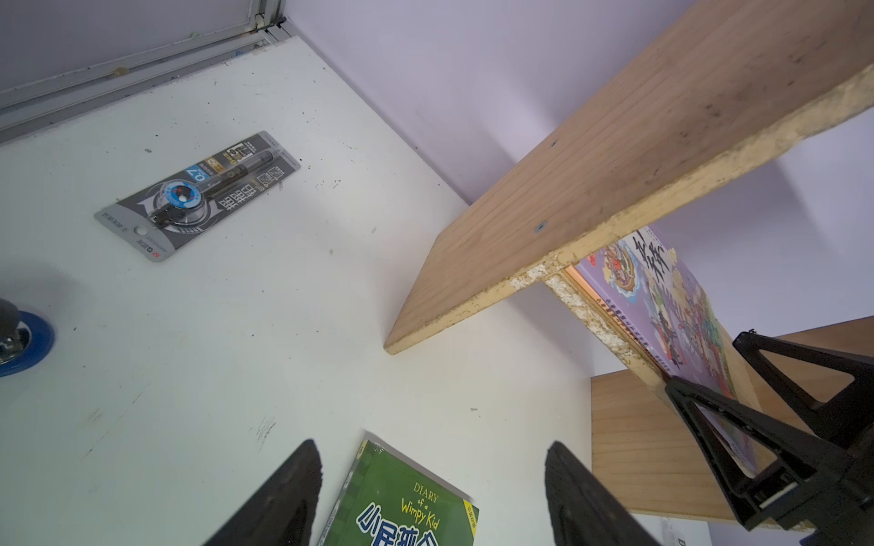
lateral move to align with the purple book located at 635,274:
right: 16.2cm
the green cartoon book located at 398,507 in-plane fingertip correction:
left: 3.2cm / down: 21.4cm
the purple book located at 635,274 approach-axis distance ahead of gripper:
15.8cm
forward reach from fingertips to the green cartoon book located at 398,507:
10.0cm
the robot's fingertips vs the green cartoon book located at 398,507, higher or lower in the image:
higher
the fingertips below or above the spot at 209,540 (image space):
above
